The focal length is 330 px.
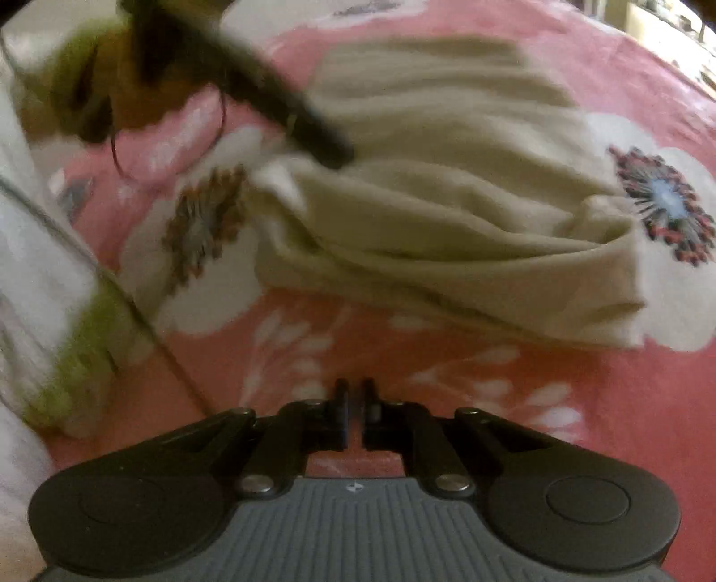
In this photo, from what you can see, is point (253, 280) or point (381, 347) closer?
point (381, 347)

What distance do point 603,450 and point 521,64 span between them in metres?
0.27

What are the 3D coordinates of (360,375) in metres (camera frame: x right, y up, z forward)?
(-0.001, -0.035, 0.171)

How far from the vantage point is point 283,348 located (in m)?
0.19

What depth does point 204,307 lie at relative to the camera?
8.46 inches

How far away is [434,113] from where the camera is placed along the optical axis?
16.9 centimetres

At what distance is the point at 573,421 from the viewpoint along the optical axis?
0.14 m

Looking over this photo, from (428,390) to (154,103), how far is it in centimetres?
23.8

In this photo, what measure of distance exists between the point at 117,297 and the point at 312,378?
17.2 cm

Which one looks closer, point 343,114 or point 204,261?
point 343,114

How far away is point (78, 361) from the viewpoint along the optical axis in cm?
17.5

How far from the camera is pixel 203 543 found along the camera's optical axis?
1.40 inches

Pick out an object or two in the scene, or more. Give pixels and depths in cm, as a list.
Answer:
- green sleeve cuff (81,340): 17.5 cm

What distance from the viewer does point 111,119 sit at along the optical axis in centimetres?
15.9

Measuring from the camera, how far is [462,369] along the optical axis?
0.530ft

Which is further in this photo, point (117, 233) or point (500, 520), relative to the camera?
point (117, 233)

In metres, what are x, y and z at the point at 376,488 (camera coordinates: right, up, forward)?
(0.002, -0.032, 0.053)

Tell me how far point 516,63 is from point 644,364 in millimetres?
234
